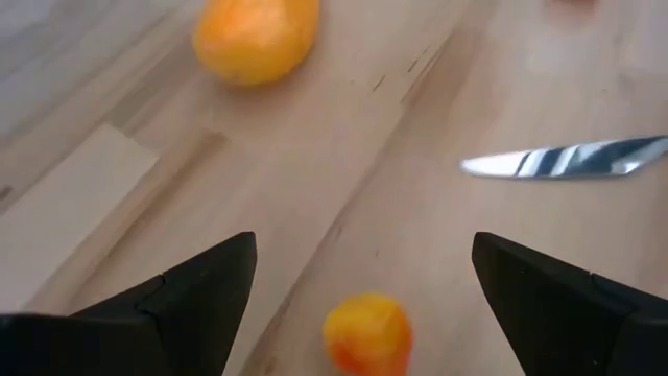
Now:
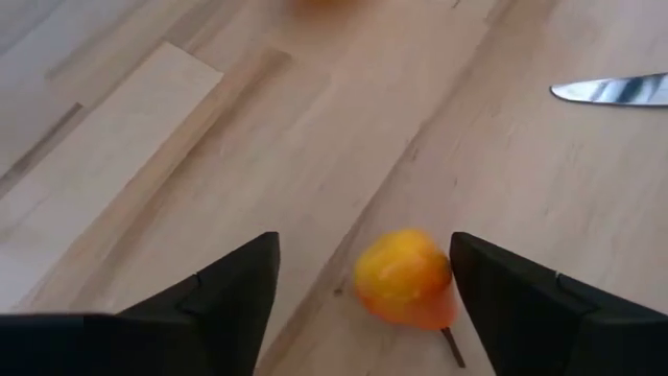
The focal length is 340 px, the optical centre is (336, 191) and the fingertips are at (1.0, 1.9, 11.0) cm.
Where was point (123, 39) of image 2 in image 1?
[61, 120]
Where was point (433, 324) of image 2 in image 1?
out of view
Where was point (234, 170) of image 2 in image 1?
[168, 251]
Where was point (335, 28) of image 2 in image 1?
[266, 109]
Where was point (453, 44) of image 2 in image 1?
[372, 125]
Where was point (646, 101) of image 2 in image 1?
[562, 173]
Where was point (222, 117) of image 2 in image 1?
[158, 198]
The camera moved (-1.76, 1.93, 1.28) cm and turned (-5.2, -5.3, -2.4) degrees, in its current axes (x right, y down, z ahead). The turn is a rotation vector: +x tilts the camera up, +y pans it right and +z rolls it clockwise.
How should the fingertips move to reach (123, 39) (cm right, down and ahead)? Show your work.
Same point in image 1: (61, 120)
Lens distortion: small
Without the rotation = (61, 120) rotated by (5.2, 5.3, 2.4) degrees = (107, 83)
Parallax in y = 83 − 39 = 44 px
Pixels from centre = 83 − 191 = -108 px
Depth = (focal length × move down − pixels from centre × move ahead) ÷ parallax = (340 × 1.93 − (-108) × 1.28) ÷ 44 = (656.2 − (-138.24)) ÷ 44 = 794.44 ÷ 44 = 18.1 cm
Right of the camera ≈ -11.6 cm
Down from the camera ≈ -8.2 cm
From the fingertips = (right, down, depth) − fingertips = (-11.6, -8.2, 18.1) − (1.0, 1.9, 11.0) = (-12.6, -10.1, 7.1) cm
Between the fingers? no
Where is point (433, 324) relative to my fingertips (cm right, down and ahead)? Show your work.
Same point in image 1: out of view, so can't triangulate
Depth by eye ≈ 11.3 cm
Right of the camera = (x − centre x) × depth ÷ focal length = (433 − 336) × 11.3 ÷ 340 = 3.2 cm
Down from the camera = (y − centre y) × depth ÷ focal length = (324 − 191) × 11.3 ÷ 340 = 4.4 cm
From the fingertips = (right, down, depth) − fingertips = (3.2, 4.4, 11.3) − (1.0, 1.9, 11.0) = (2.2, 2.5, 0.3) cm
Between the fingers? no
